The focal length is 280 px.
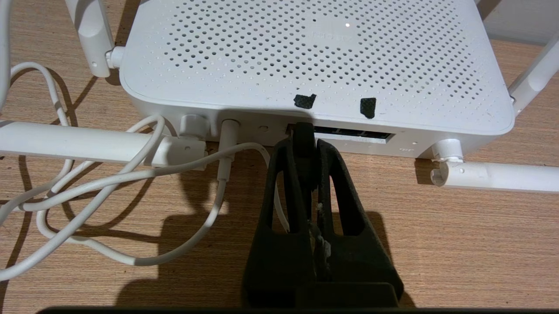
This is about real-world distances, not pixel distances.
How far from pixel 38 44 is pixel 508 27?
1.130 ft

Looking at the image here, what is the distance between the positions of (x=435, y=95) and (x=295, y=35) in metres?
0.076

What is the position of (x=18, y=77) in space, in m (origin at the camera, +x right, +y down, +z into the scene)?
(-0.145, -0.046, 0.154)

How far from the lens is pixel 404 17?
15.9 centimetres

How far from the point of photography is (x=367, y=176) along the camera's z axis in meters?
0.158

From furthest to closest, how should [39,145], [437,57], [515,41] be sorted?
[515,41]
[437,57]
[39,145]

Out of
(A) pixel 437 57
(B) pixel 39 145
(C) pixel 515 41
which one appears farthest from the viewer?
(C) pixel 515 41

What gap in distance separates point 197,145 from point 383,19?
12.3cm

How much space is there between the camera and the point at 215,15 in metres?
0.141

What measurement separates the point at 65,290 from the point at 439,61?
20.7cm

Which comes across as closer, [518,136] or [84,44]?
[84,44]

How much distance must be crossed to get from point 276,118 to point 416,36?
94 mm

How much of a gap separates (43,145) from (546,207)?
0.261 metres

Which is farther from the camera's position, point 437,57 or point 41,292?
point 437,57

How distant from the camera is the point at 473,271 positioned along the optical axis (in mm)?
145

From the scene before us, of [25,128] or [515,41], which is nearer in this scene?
[25,128]

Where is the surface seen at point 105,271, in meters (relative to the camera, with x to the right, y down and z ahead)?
(-0.077, 0.048, 0.123)

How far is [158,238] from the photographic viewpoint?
13.1cm

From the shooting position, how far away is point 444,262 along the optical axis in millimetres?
144

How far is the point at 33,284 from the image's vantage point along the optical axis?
118 mm

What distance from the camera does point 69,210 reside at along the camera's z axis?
13.1 centimetres

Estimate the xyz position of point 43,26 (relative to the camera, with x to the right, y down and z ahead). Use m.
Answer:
(-0.144, -0.082, 0.170)

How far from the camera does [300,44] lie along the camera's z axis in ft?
0.462
